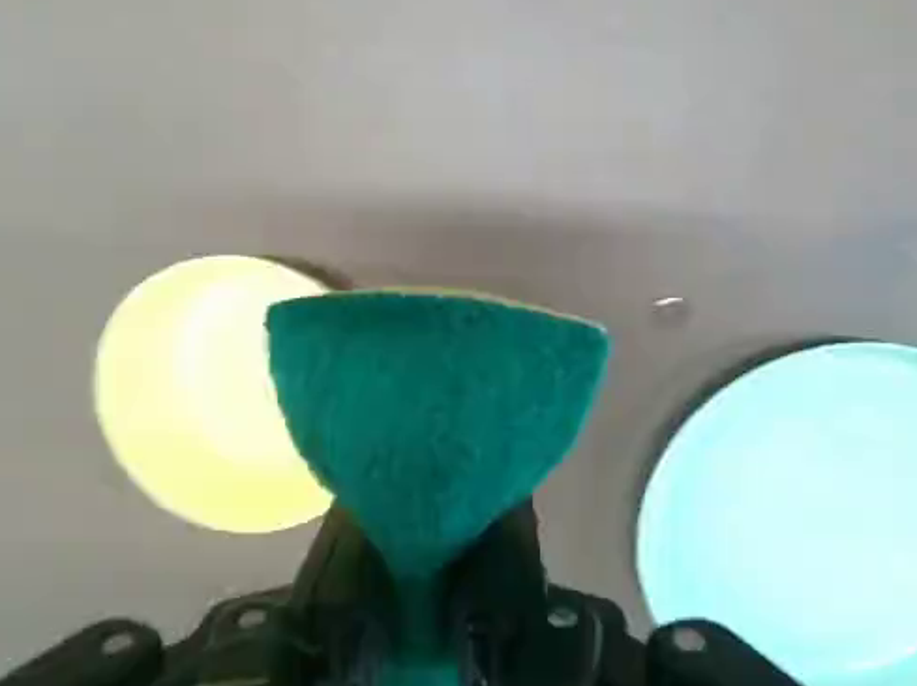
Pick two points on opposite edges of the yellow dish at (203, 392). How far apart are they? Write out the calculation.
Actual size ≈ 11.6 cm
Edge pixels: (210, 257), (210, 529)
Size in the image = 529 - 257 = 272 px
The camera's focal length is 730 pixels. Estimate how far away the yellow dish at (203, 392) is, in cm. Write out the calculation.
Distance from the camera = focal length * actual size / size in the image = 730 * 11.6 / 272 = 31.1 cm
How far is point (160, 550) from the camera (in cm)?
36.2
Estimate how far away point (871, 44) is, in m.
0.298
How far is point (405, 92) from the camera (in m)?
0.313
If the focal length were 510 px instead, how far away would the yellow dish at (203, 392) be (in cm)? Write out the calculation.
Distance from the camera = focal length * actual size / size in the image = 510 * 11.6 / 272 = 21.8 cm
